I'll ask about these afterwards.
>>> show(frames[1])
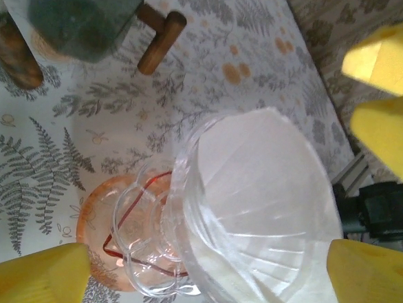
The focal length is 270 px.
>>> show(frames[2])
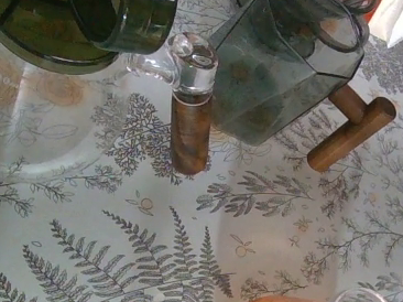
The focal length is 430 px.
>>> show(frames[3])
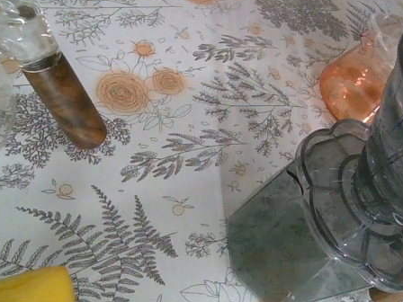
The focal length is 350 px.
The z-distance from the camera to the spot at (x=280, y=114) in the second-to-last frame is 11.6 inches.
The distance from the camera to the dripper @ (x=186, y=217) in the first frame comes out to 4.2 inches.
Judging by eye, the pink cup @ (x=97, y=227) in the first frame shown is 9.4 inches from the camera.
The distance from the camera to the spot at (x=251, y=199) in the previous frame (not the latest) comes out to 12.5 inches.
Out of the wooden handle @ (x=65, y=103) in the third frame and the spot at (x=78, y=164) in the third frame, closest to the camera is the wooden handle @ (x=65, y=103) in the third frame.
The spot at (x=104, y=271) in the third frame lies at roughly 8.4 inches from the camera.
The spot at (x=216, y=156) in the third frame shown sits 11.1 inches from the camera.
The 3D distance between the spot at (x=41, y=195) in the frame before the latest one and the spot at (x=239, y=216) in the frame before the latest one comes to 5.1 inches.
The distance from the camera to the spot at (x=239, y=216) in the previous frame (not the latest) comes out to 12.0 inches.
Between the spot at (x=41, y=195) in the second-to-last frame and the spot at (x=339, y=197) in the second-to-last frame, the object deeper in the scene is the spot at (x=339, y=197) in the second-to-last frame.
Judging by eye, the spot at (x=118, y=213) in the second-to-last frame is 10.4 inches from the camera.
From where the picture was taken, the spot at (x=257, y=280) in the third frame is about 8.7 inches away.
